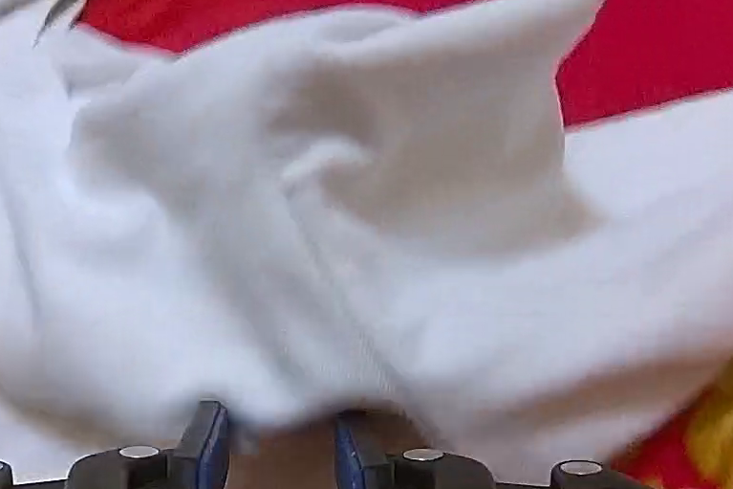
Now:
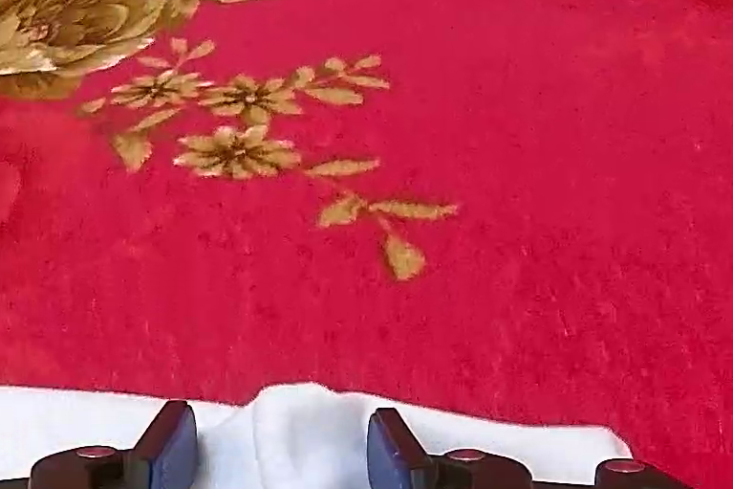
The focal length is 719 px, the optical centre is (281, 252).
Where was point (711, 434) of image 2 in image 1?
[730, 45]
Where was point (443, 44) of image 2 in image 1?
out of view
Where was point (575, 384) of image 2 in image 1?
[641, 18]
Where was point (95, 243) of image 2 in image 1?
out of view
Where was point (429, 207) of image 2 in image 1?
out of view
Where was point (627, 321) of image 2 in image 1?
out of view
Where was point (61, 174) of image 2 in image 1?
out of view
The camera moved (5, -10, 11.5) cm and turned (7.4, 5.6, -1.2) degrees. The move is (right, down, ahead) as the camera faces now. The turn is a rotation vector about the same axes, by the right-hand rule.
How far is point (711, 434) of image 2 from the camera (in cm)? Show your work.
Match in image 1: (730, 45)
Lens distortion: too large to triangulate
Depth by eye ~ 16.6 cm
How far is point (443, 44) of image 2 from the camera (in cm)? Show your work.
Match in image 1: out of view, so can't triangulate
Depth by eye ~ 32.1 cm
